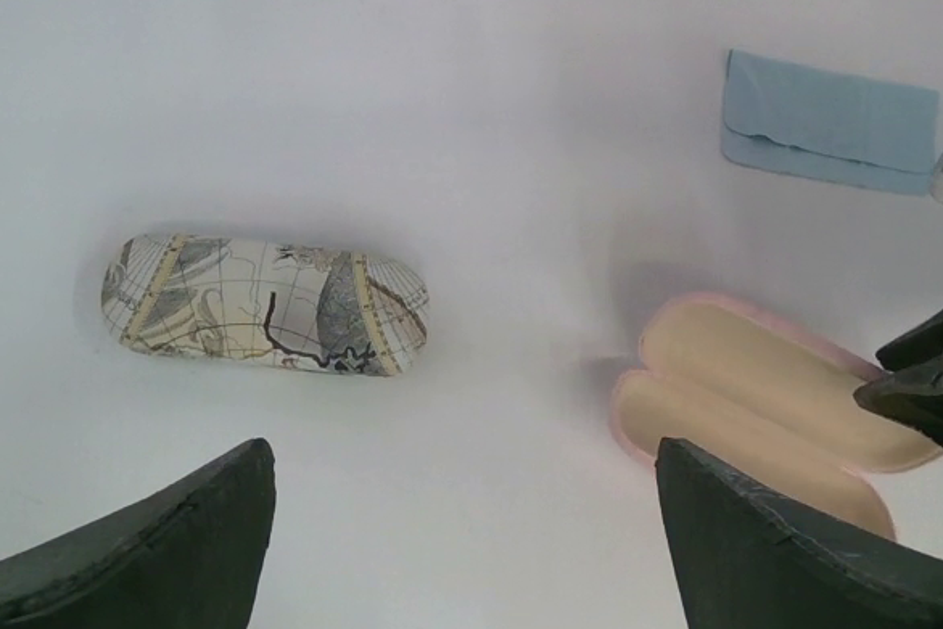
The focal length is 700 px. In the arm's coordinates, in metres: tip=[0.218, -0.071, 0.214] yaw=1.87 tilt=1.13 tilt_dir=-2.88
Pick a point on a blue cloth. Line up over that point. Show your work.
Blue cloth: at (823, 126)
Where the gripper would land: (436, 509)
Gap right in the picture ≈ 0.235 m
Gap up in the picture ≈ 0.231 m
Picture right, in the arm's axes = (cos(yaw), sin(yaw)) = (cos(1.87), sin(1.87)) = (-0.295, 0.956)
Picture up, in the arm's axes = (-sin(yaw), cos(yaw)) = (-0.956, -0.295)
Move = gap right * picture right + gap up * picture up = 0.235 * (-0.295, 0.956) + 0.231 * (-0.956, -0.295) = (-0.290, 0.157) m
New position = tip + move = (0.218, -0.071) + (-0.290, 0.157) = (-0.072, 0.086) m
Length of the move = sqrt((-0.290)^2 + 0.157^2) = 0.330 m
Lined up to begin with (within 0.02 m)? 0.330 >= 0.02, so no
